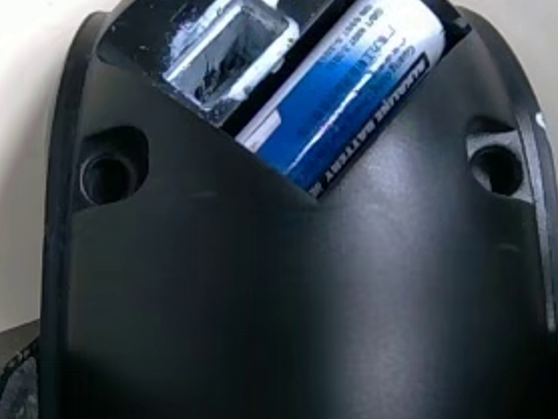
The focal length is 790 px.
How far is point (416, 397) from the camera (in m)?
0.079
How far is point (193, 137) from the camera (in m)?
0.084
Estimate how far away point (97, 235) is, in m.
0.083
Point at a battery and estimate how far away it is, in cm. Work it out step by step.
Position in the image: (344, 93)
Opposite edges: (309, 53), (386, 120)
Span in the image = √((386 - 309)² + (120 - 53)²) = 102 px
Real span ≈ 1.2 cm
Distance = focal length × real span / span in the image = 790 × 1.2 / 102 = 9.3 cm
